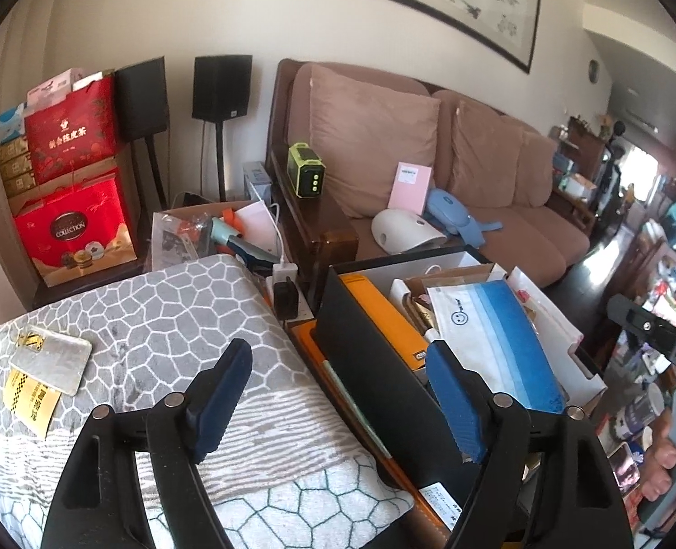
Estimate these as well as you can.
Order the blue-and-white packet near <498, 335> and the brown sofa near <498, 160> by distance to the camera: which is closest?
the blue-and-white packet
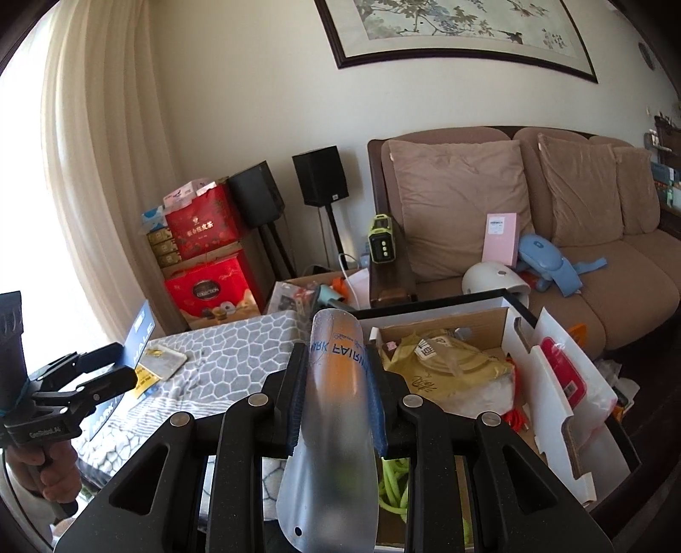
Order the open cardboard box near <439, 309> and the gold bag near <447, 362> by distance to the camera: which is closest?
the gold bag
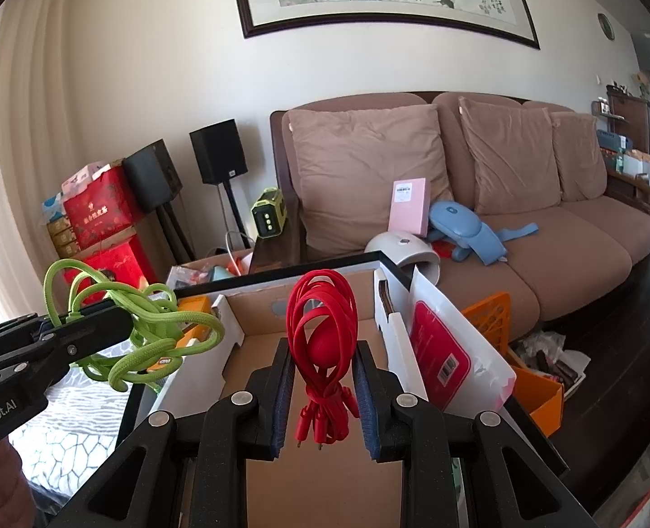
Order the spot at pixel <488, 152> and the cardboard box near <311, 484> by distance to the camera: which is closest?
the cardboard box near <311, 484>
